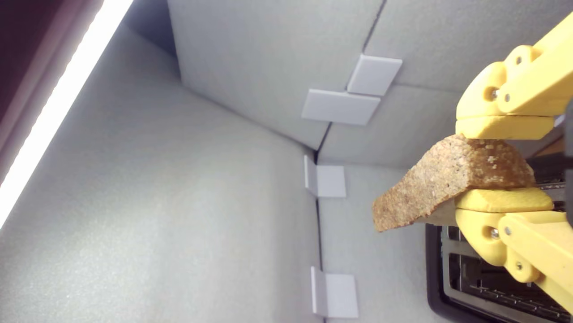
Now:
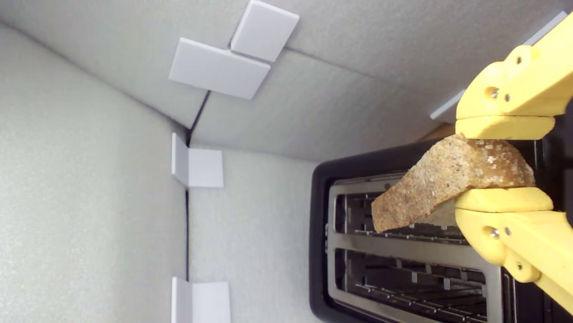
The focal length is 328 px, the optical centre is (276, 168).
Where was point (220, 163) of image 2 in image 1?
[342, 177]
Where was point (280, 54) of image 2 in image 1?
[389, 89]
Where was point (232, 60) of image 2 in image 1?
[349, 99]
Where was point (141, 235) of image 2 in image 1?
[287, 234]
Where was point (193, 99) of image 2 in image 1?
[318, 129]
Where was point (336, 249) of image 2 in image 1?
[451, 254]
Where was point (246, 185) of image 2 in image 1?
[366, 194]
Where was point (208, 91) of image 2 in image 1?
[330, 122]
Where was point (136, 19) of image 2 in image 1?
[279, 82]
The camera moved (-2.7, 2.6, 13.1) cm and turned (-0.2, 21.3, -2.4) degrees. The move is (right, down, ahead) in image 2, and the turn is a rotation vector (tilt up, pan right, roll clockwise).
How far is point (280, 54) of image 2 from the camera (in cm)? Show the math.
In image 1: (389, 89)
Lens distortion: small
With the camera's turn undone = (389, 89) rotated by (0.2, -21.3, 2.4) degrees = (266, 94)
Disparity in y = 94 − 54 = 40 px
Pixels from centre = 94 − 168 = -74 px
Depth = (focal length × move down − pixels from centre × move ahead) ÷ disparity = (328 × 2.6 − (-74) × 13.1) ÷ 40 = (852.8 − (-969.4)) ÷ 40 = 1822.2 ÷ 40 = 45.6 cm
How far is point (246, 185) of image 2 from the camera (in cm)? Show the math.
In image 1: (366, 194)
Lens distortion: small
With the camera's turn undone = (366, 194) rotated by (0.2, -21.3, 2.4) degrees = (241, 193)
Disparity in y = 193 − 185 = 8 px, too small to triangulate
Depth by eye ≈ 63.2 cm
